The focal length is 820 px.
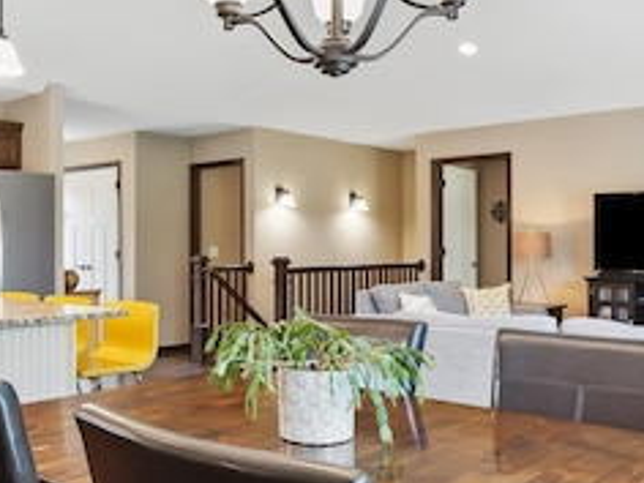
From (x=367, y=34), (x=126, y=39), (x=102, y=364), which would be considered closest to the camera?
(x=367, y=34)

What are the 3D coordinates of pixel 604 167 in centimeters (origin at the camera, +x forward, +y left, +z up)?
(770, -254, 67)

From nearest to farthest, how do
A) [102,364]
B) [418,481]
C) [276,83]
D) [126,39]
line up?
[418,481], [102,364], [126,39], [276,83]

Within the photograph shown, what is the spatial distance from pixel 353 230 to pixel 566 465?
25.9 feet

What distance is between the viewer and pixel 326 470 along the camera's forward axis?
0.86m

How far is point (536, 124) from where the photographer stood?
8.09 metres

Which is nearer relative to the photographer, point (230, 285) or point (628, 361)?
point (628, 361)

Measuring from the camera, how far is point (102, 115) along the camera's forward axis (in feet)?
24.2

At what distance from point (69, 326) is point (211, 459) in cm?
254

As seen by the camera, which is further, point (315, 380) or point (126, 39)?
point (126, 39)

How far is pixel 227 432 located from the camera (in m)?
1.74

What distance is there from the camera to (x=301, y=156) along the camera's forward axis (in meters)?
8.71

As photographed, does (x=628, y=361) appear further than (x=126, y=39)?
No

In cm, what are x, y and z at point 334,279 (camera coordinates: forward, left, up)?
(855, -10, -40)

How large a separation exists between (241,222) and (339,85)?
2.15 meters

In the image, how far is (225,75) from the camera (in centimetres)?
653

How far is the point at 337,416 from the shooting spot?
162cm

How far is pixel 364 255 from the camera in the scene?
9.63 m

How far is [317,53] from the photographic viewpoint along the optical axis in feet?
8.32

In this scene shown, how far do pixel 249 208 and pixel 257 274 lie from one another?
664 millimetres

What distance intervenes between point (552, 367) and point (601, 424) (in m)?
0.19

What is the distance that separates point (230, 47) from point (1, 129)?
1.93m

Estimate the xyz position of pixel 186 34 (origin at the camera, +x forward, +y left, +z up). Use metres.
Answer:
(5.75, 0.97, 1.46)
